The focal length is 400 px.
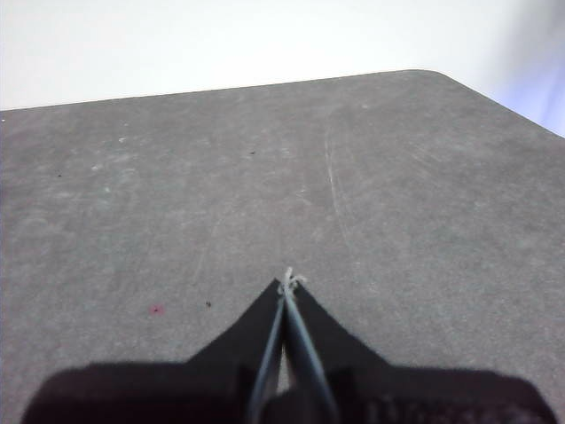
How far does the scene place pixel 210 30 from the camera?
0.655 metres

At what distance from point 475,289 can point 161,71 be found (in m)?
0.598

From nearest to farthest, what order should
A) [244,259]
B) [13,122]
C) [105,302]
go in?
[105,302] → [244,259] → [13,122]

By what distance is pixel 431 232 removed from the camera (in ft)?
1.137

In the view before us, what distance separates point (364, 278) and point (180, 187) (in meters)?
0.230

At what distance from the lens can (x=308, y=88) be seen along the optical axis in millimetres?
718

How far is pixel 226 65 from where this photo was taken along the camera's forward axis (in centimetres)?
69.1

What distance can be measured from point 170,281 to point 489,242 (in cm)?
26.1

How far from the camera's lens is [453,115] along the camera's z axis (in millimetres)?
570

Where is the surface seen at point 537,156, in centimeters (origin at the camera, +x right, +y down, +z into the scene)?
(29.2, -6.3, 45.4)

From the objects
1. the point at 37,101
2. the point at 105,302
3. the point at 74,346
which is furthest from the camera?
the point at 37,101

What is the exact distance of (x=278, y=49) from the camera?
0.688 metres

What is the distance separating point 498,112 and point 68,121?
0.640m

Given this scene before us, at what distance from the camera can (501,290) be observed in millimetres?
288

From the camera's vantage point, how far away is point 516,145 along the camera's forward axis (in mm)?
479

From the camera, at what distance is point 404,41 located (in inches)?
27.92

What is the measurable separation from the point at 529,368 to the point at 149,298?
254mm

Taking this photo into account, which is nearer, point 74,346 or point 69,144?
point 74,346

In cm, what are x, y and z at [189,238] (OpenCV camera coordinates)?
(-8.3, 2.3, 35.7)

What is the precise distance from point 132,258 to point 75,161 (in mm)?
232

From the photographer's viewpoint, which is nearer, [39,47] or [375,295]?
[375,295]

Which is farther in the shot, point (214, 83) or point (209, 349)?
point (214, 83)

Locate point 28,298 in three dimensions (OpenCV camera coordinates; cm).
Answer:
(-18.9, 6.5, 30.3)
